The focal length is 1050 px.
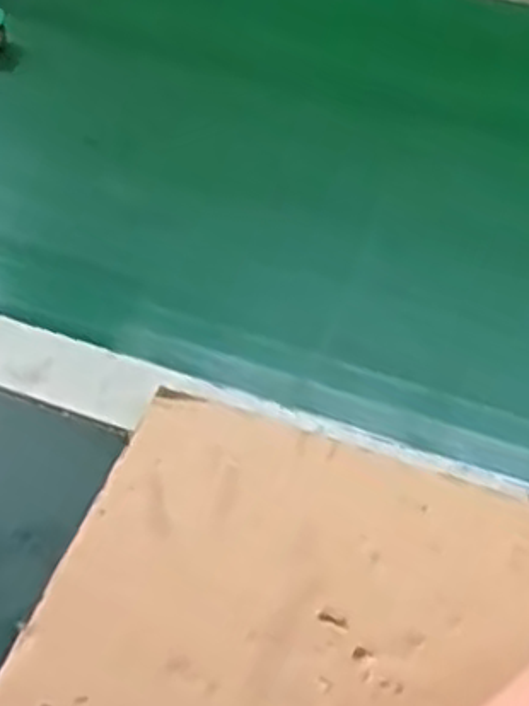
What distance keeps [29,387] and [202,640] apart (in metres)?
0.152

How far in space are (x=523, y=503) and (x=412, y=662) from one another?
85 mm

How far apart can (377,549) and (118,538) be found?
103mm

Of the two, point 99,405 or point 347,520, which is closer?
point 347,520

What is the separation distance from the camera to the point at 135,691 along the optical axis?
0.384 m

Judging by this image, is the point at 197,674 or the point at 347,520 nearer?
the point at 197,674

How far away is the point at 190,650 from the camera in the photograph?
1.295ft

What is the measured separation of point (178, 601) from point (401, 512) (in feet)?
0.321

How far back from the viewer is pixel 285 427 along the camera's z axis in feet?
1.522

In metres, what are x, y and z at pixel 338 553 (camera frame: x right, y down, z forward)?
(0.029, 0.079, 0.421)

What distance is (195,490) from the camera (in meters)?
0.441

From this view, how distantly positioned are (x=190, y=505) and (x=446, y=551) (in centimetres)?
10.5

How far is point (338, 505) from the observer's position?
43.5cm

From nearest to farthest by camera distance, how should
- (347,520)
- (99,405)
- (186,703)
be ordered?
(186,703)
(347,520)
(99,405)

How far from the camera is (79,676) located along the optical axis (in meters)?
0.386

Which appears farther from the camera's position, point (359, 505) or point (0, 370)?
point (0, 370)

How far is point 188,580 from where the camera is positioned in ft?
1.355

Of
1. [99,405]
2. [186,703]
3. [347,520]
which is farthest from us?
[99,405]

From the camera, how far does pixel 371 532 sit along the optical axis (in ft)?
1.405

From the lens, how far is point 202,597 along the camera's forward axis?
0.408 metres

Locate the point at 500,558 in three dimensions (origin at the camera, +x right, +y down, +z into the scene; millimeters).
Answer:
(93, 81, 424)

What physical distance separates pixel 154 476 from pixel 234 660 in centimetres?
8.9

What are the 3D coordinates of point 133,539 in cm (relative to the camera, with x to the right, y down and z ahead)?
(-5.2, 7.4, 42.5)
